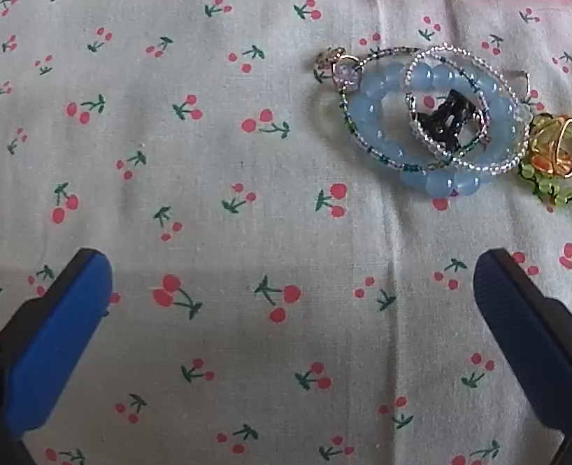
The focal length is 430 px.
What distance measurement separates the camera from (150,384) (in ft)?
0.482

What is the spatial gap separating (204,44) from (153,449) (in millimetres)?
166

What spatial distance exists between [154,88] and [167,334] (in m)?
0.100

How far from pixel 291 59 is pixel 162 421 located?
15.3 centimetres

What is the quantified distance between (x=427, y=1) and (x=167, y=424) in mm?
213

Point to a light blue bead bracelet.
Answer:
[430,126]

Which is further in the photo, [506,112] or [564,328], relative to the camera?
[506,112]

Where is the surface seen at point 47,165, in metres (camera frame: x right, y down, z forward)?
(-0.103, -0.024, 0.164)

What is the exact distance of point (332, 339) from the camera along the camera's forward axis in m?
0.146

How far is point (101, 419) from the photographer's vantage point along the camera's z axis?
145 mm

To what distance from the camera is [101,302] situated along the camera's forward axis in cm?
10.4

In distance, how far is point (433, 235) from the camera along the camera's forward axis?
0.510ft

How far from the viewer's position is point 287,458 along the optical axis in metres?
0.141

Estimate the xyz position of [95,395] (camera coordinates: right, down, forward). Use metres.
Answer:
(-0.071, 0.066, 0.147)

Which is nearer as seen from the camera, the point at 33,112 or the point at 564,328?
the point at 564,328

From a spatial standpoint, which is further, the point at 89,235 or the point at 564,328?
the point at 89,235

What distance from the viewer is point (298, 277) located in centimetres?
15.2

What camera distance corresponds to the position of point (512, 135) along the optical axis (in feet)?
0.535
